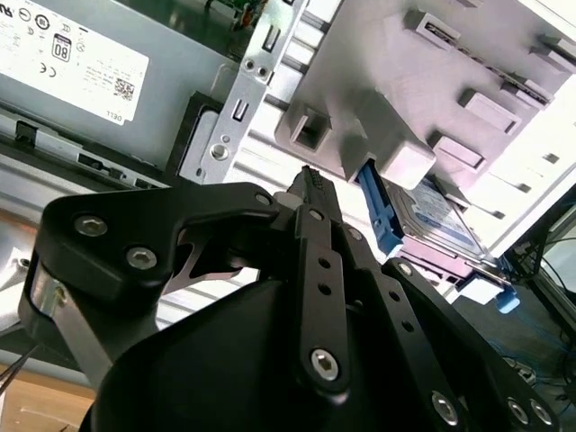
Operator: Is the point at (330, 157) more in the foreground than the point at (528, 357)? Answer yes or no.
Robot: yes
Operator: From the camera, how far is the point at (78, 207)?
Robot: 7.8 cm
Operator: Between the point at (114, 58) and the point at (354, 229), what's closest to the camera?
Robot: the point at (354, 229)
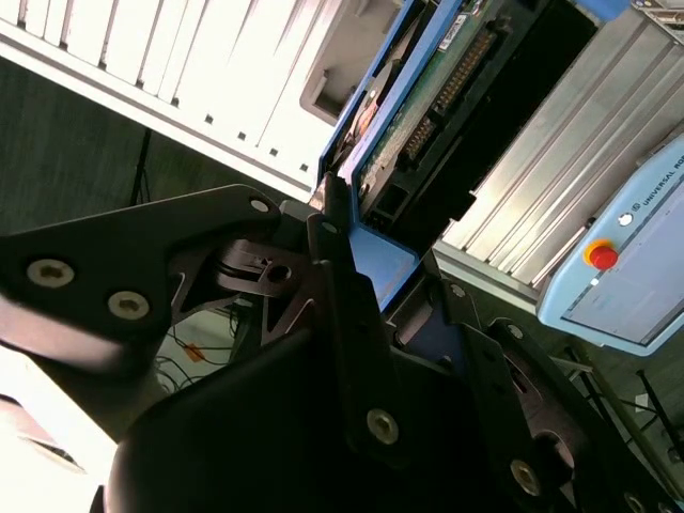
Operator: Is the point at (142, 393) more in the foreground than the point at (564, 358)? Answer yes or no.
Robot: yes
Operator: From the camera, how far is the point at (35, 492)?
Robot: 32.6 cm
Operator: Between the point at (448, 29) and the point at (531, 486), what's closest to the camera?
Robot: the point at (531, 486)
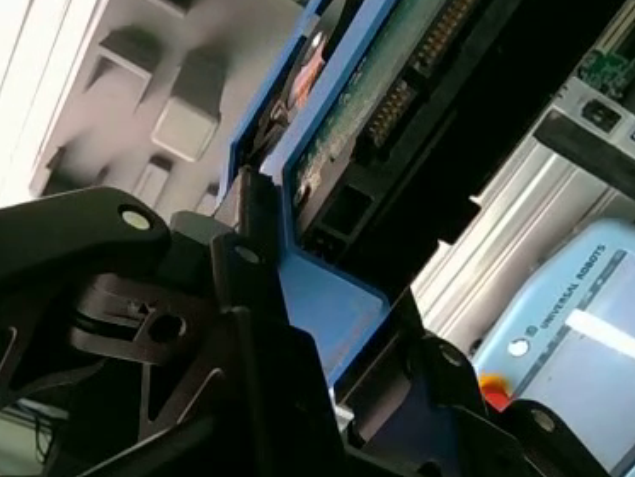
Operator: Is the point at (463, 455) more in the foreground than the point at (123, 164)? Answer yes or no.
Robot: yes
Operator: From the camera, how far is the point at (203, 5)?
Robot: 45.3 cm
Operator: Between the point at (266, 372) and the point at (140, 149), what's closest to the camera?
Robot: the point at (266, 372)
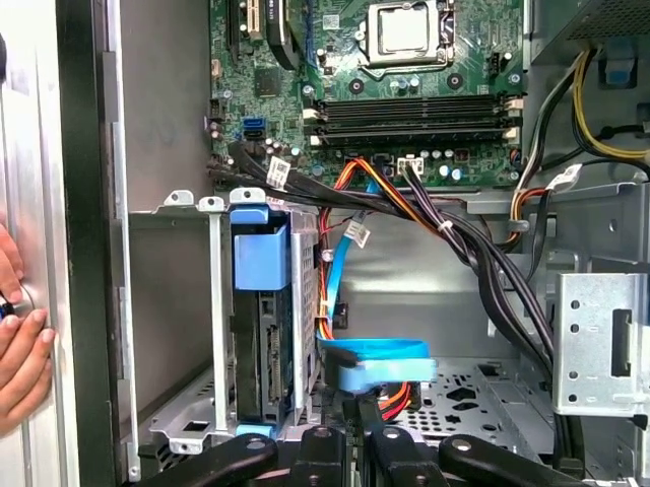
Operator: Is the point at (58, 379) more in the foreground than the point at (400, 95)? Answer yes or no.
Robot: no
Operator: From the camera, how far is the point at (42, 228)?
Robot: 37.8 cm
Operator: Between the point at (326, 216) and the point at (611, 259), what's closest to the camera?
Robot: the point at (611, 259)
